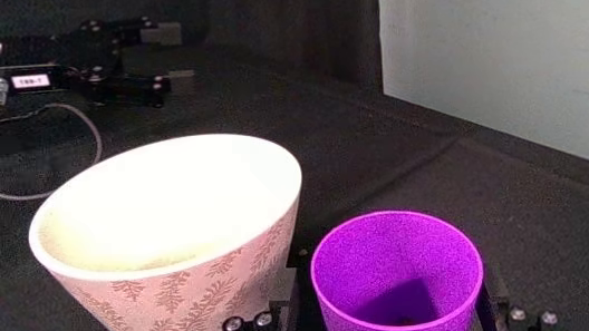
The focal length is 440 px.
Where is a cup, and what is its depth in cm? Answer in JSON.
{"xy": [167, 237], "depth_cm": 28.7}
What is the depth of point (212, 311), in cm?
19.9
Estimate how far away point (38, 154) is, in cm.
44.2
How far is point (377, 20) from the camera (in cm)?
84.9
